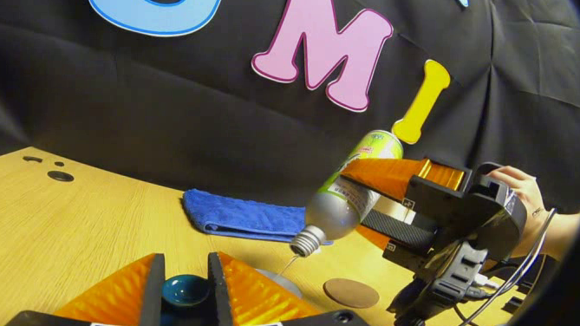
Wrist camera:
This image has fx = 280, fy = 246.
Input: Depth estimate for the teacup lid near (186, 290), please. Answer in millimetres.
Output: about 106 mm
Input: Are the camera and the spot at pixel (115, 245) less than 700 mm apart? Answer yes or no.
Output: yes
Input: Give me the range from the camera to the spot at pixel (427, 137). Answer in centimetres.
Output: about 92.3 cm
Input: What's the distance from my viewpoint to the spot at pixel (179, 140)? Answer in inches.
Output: about 23.4 in
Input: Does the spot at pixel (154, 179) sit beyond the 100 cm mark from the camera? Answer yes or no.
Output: no
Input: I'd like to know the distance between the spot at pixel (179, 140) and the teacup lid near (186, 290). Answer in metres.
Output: about 0.546 m
